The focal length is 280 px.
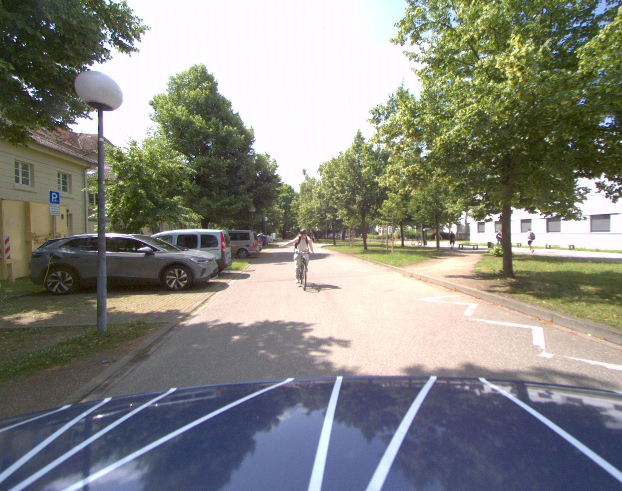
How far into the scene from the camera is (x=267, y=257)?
22.3 meters

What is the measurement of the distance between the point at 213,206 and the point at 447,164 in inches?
628

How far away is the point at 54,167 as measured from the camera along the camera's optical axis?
22466 mm

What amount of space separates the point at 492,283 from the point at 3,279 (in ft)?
47.4

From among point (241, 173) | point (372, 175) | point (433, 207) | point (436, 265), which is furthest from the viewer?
point (433, 207)

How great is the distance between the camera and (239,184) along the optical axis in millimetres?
23781

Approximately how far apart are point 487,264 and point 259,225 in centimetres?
3042

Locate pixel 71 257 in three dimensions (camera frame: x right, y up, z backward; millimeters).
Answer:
(-6232, -306, -8058)

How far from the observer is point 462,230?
195 ft

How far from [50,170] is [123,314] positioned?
885 inches

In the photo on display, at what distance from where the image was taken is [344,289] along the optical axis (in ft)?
27.2

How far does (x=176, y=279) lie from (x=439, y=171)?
25.9ft

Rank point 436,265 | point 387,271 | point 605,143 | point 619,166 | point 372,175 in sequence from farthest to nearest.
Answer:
point 372,175, point 436,265, point 387,271, point 605,143, point 619,166

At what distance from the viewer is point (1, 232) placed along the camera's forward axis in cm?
945

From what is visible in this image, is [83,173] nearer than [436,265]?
No

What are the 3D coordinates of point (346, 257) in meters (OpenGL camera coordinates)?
(2.53, -0.80, -18.99)

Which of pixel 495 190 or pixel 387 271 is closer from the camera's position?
pixel 495 190

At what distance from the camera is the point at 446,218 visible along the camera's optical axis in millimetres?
20342

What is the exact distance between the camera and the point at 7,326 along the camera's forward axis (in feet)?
19.6

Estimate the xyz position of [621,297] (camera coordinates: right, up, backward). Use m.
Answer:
(6.69, -1.12, -5.30)

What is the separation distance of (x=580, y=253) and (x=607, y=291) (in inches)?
667

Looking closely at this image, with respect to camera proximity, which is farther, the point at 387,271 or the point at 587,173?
the point at 387,271

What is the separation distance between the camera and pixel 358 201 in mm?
17764
